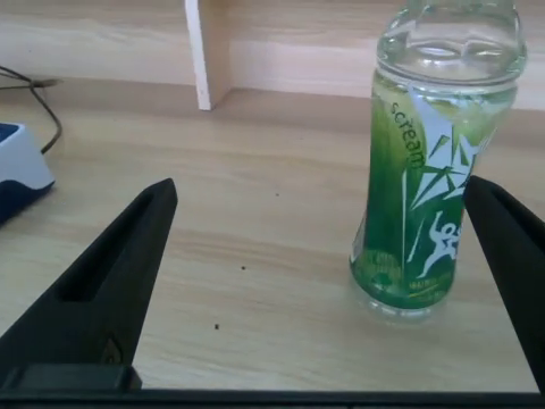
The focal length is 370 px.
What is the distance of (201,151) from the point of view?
46.1 cm

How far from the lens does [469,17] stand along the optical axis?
13.9 cm

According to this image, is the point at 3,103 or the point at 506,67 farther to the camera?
the point at 3,103

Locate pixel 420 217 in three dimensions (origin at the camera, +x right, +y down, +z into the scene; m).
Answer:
(0.081, 0.007, 0.196)

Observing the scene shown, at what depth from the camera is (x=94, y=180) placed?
41.6cm

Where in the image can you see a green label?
(432,170)

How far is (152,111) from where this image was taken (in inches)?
22.44

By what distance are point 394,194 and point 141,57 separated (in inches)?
24.04

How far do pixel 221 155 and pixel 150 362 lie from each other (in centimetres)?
26.7

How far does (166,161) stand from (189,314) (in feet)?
0.750

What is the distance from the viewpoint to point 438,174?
0.176 metres

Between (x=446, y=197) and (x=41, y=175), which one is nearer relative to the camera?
(x=446, y=197)

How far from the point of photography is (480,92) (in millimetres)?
143

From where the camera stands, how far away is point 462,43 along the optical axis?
140 millimetres

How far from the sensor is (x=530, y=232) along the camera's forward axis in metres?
0.091

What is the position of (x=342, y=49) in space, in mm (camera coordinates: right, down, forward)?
(106, -232, 548)

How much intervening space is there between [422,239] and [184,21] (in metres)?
0.557

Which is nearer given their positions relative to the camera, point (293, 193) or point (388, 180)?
point (388, 180)
